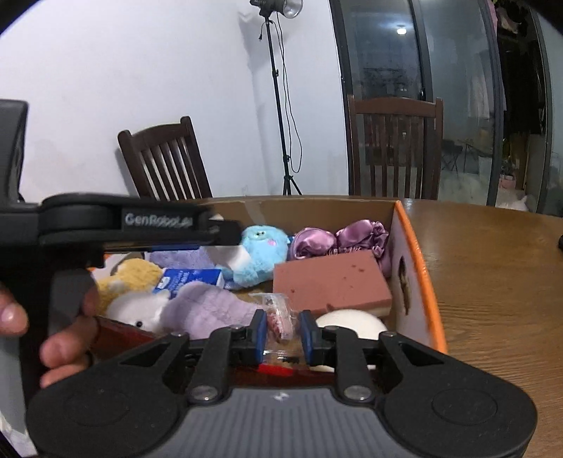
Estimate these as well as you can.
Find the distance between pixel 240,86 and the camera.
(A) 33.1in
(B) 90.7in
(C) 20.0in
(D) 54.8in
(D)
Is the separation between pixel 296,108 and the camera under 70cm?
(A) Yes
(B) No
(B)
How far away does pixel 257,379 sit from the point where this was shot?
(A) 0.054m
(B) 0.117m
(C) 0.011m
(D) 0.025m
(B)
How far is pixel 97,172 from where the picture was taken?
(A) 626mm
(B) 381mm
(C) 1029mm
(A)
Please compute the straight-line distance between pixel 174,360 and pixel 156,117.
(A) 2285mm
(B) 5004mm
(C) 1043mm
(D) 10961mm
(C)
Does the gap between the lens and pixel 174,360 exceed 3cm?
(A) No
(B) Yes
(B)
